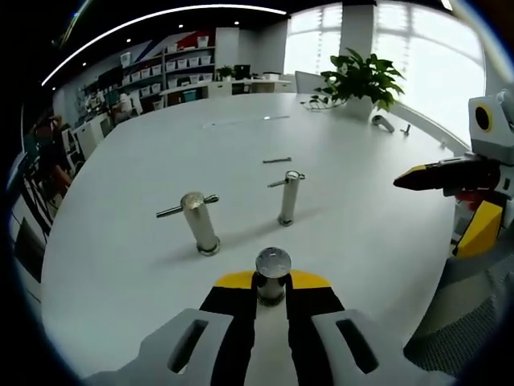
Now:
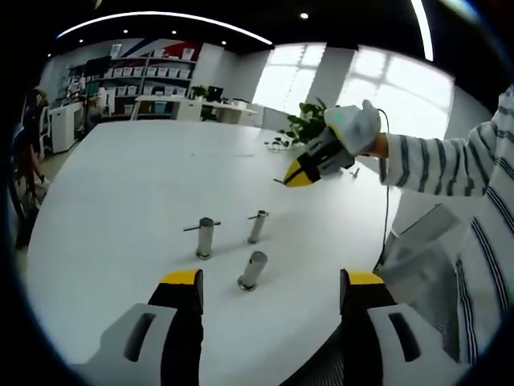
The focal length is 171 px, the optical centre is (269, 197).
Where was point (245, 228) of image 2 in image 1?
[275, 203]
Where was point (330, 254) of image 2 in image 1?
[397, 233]
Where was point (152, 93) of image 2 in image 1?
[178, 85]
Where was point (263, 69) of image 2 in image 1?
[285, 40]
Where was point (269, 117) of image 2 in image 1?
[302, 80]
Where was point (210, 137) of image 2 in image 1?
[237, 107]
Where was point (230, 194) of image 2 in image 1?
[257, 159]
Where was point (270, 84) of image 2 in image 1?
[297, 52]
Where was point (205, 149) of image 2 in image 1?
[230, 117]
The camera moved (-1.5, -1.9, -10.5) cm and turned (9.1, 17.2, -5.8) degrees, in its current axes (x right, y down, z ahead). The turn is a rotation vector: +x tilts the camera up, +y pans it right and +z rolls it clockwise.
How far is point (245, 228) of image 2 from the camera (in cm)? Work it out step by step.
Same point in image 1: (275, 203)
Lens distortion: small
Without the rotation = (275, 203) rotated by (-9.1, -17.2, 5.8) degrees = (220, 229)
Shift in x = 220 − 245 = -25 px
Pixels from centre = 220 − 269 = -49 px
Depth = (focal length × move right − pixels from centre × move ahead) ÷ shift = (171 × (-1.5) − (-49) × (-10.5)) ÷ (-25) = (-256.5 − 514.5) ÷ (-25) = -771 ÷ (-25) = 30.8 cm
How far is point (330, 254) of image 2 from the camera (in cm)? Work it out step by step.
Same point in image 1: (397, 233)
Lens distortion: too large to triangulate
Depth ≈ 32.7 cm
